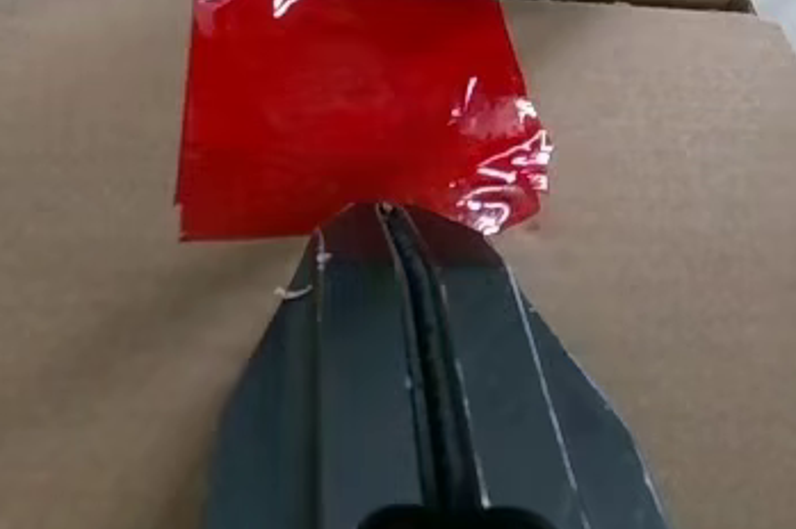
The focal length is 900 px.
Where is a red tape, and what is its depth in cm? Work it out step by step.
Position in the image: (338, 94)
Opposite edges: (185, 97), (522, 88)
Span in the image = √((522 − 185)² + (97 − 88)²) = 337 px
Real span ≈ 4.5 cm
Distance from the camera = focal length × real span ÷ span in the image = 900 × 4.5 ÷ 337 = 12.0 cm
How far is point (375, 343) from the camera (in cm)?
6.7
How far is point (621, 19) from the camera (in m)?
0.135
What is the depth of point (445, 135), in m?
0.117
